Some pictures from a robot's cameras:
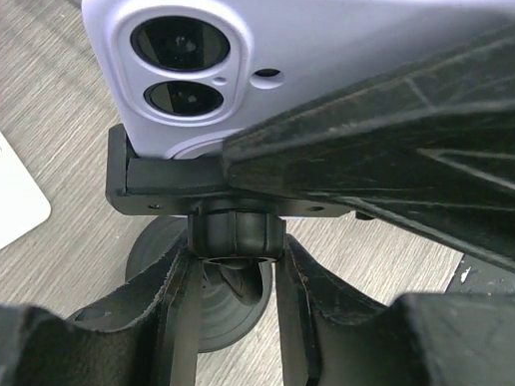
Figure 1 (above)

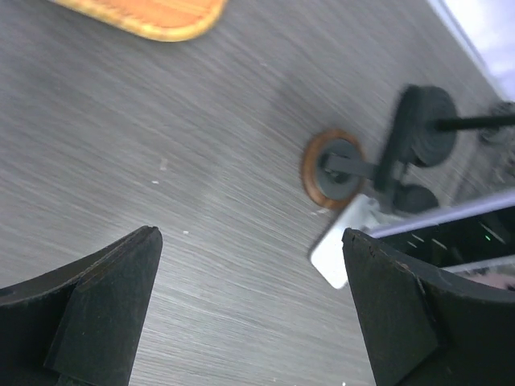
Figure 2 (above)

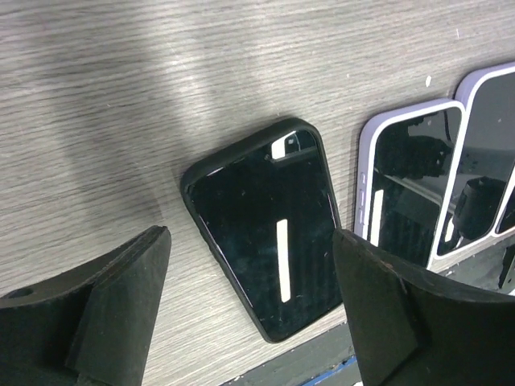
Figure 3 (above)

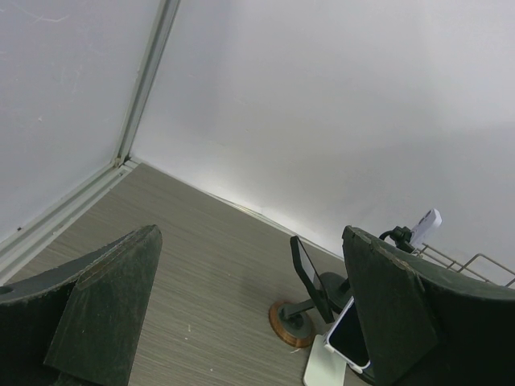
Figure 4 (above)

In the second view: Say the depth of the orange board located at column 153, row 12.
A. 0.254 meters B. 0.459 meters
A. 0.254 meters
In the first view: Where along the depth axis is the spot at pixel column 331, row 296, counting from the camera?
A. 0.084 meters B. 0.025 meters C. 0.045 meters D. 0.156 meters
A. 0.084 meters
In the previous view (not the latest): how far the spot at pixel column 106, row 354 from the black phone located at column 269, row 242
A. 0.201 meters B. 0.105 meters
B. 0.105 meters
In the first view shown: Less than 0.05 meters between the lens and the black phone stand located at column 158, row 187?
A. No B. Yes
A. No
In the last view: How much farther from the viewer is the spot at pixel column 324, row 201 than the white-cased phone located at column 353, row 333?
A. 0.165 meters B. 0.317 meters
B. 0.317 meters
